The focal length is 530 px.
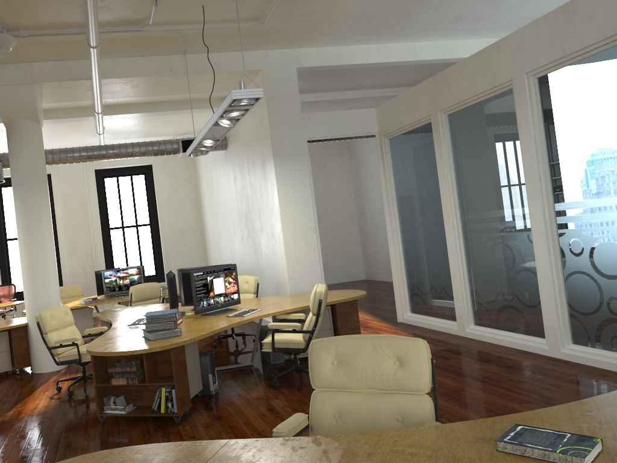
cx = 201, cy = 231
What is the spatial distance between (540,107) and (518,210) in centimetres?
112

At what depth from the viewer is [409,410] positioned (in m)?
2.55

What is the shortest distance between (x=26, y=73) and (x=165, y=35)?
82.2 inches

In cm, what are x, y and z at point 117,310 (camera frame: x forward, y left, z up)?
(801, 126, -119)

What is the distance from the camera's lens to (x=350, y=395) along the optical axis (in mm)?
2724

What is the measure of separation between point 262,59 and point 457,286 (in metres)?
4.30

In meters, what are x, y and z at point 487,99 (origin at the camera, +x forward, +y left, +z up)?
(6.17, -3.30, 1.52)

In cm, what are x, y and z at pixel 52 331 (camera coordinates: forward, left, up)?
(644, 180, -120)

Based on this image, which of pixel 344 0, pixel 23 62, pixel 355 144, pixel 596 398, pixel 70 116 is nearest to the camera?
pixel 596 398

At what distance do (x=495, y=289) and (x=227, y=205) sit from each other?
6.07 metres

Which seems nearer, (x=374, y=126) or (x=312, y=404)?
(x=312, y=404)

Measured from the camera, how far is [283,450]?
2.11 metres

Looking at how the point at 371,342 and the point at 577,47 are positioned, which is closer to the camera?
the point at 371,342

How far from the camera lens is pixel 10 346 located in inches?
312

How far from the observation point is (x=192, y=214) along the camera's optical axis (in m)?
14.9

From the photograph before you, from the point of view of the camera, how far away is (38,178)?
7885 millimetres

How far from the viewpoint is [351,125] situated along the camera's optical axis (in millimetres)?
8408

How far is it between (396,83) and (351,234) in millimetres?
5575

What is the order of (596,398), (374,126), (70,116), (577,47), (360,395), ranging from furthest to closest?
1. (70,116)
2. (374,126)
3. (577,47)
4. (360,395)
5. (596,398)

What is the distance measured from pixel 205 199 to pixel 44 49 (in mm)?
7292

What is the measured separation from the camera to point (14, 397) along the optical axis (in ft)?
21.3

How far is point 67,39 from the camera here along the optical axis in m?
6.97

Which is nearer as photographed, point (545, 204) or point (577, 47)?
point (577, 47)
